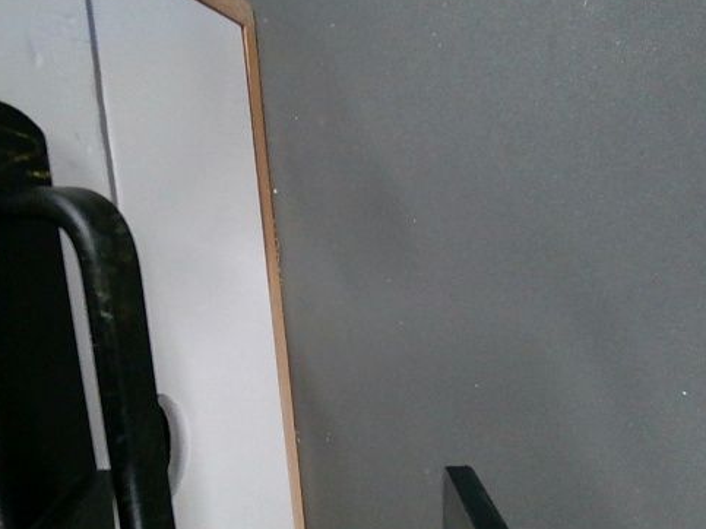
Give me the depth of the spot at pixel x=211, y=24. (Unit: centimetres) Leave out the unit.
23.8
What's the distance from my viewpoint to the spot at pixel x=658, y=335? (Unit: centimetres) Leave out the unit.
24.0
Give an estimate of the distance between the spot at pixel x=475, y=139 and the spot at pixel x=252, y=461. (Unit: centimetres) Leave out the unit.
17.3
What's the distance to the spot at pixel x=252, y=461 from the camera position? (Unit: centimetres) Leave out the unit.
24.9
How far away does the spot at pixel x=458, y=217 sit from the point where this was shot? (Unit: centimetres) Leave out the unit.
25.7
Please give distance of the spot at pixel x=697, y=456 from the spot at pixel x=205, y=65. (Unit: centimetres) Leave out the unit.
26.1
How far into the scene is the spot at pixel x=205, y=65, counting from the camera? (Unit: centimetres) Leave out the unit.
22.9
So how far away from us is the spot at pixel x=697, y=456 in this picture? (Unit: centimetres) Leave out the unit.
24.2
